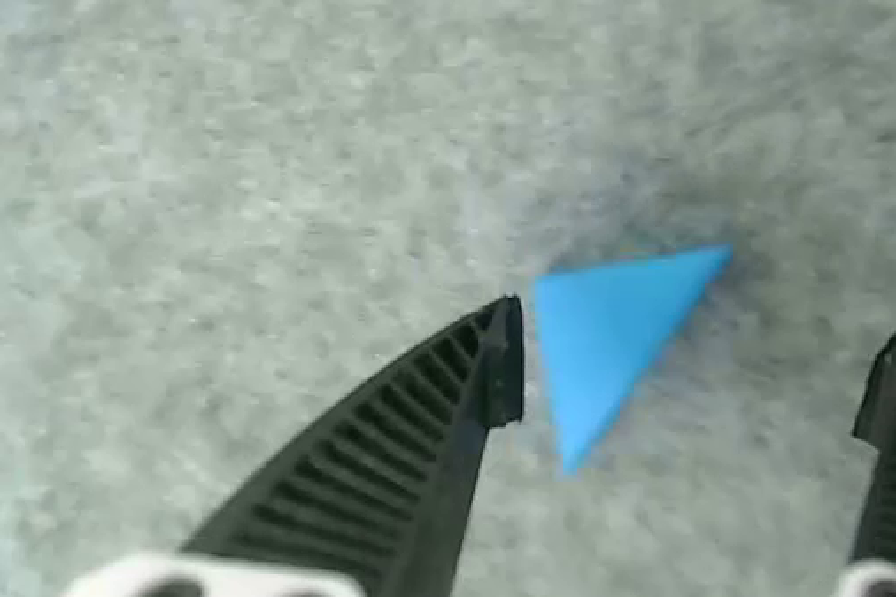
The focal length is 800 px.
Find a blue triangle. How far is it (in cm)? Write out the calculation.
Location: (613, 323)
Edges: (536, 281), (650, 362)
Span in the image = √((650 - 536)² + (362 - 281)²) = 140 px
Real span ≈ 2.3 cm
Depth = focal length × real span / span in the image = 800 × 2.3 / 140 = 13.1 cm
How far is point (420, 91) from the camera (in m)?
0.16
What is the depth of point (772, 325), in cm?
13.8
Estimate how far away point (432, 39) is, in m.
0.16
